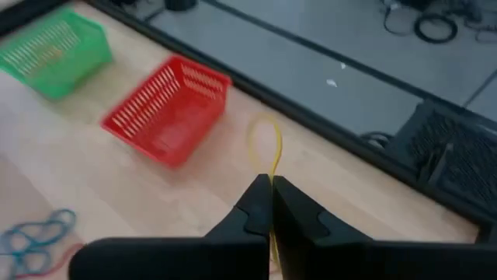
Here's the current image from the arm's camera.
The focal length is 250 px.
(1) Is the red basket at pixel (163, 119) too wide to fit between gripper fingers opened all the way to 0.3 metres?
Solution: no
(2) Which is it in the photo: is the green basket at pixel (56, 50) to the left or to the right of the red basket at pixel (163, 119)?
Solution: left
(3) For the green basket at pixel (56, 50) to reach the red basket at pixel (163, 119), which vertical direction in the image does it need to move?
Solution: down
